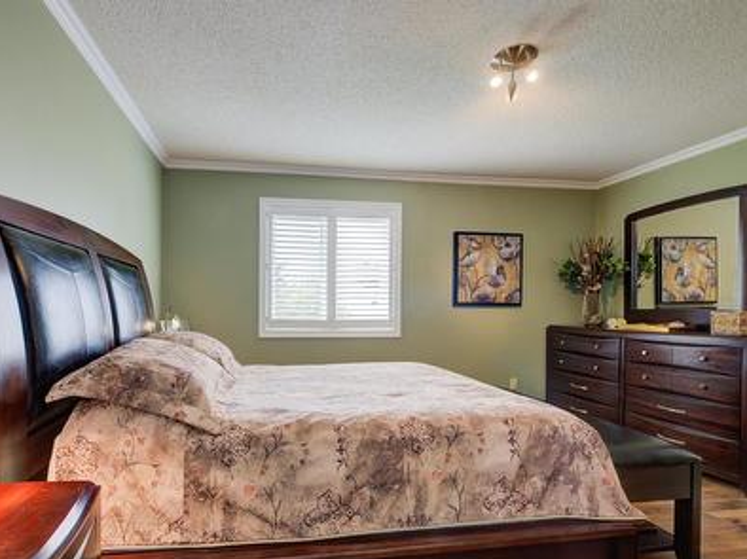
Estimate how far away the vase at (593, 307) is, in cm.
434.4
